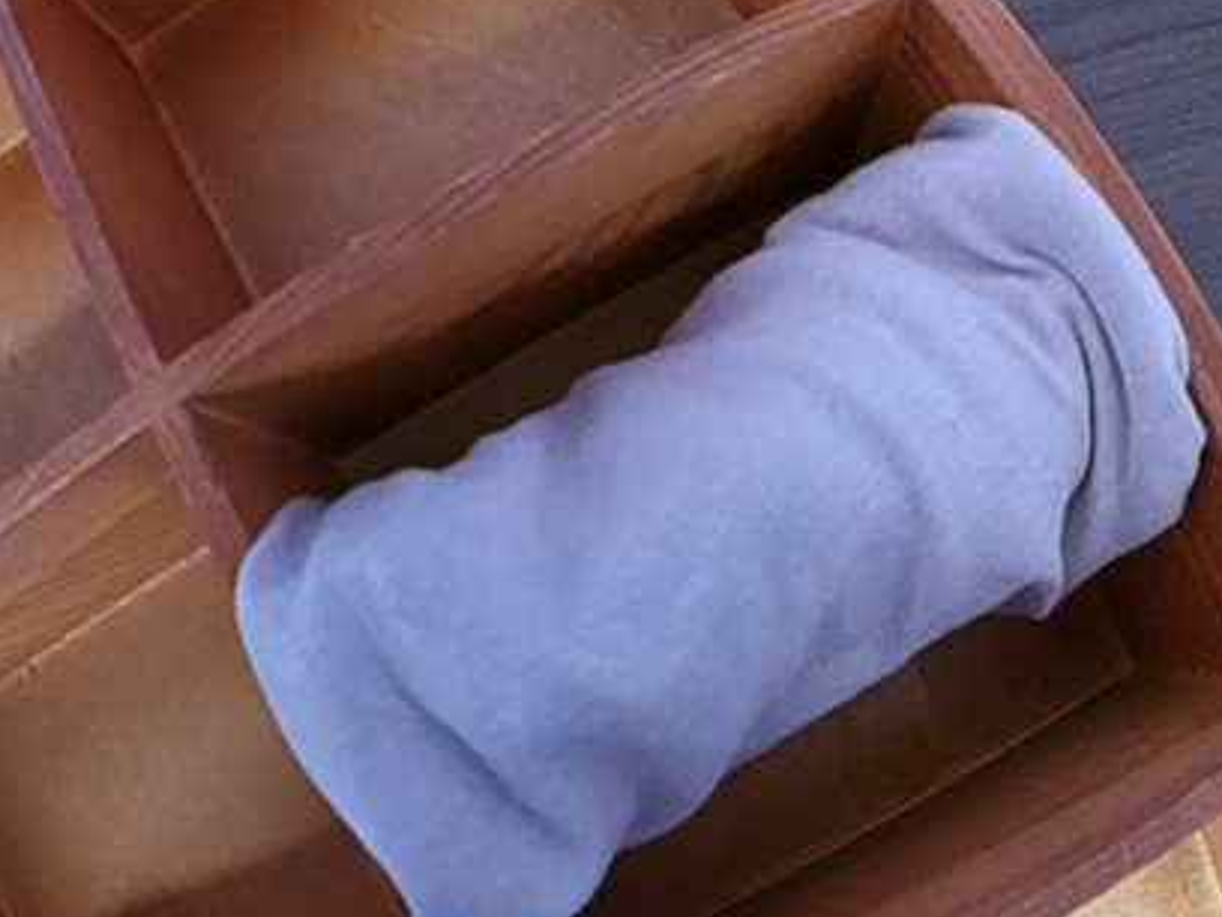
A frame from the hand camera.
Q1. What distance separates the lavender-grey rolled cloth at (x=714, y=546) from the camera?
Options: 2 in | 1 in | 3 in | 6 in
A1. 3 in

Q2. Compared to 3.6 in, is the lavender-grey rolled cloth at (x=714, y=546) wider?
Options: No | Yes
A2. No

